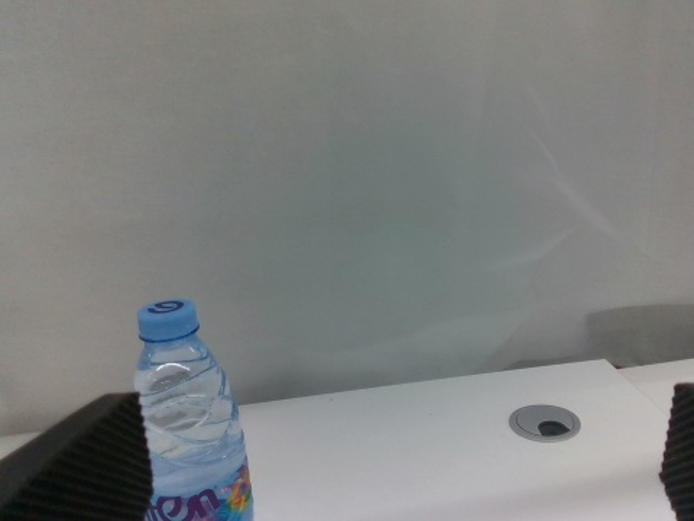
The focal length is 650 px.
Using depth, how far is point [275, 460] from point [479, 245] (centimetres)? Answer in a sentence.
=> The Euclidean distance from point [275, 460] to point [479, 245] measures 27.7 centimeters.
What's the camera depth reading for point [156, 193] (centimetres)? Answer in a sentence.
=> From the look of it, point [156, 193] is 57.1 centimeters from the camera.
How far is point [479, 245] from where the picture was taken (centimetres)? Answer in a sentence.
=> The estimated depth of point [479, 245] from the camera is 62.7 centimeters.
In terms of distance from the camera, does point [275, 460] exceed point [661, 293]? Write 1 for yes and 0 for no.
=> 0
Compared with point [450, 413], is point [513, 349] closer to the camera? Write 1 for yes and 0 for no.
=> 0
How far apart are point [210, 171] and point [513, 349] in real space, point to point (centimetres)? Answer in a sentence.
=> Point [210, 171] and point [513, 349] are 34.8 centimeters apart.
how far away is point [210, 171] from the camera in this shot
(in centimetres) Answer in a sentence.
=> Point [210, 171] sits 57.1 centimeters from the camera.
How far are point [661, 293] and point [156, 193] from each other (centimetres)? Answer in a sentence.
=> A string stretched from point [661, 293] to point [156, 193] would measure 51.4 centimeters.
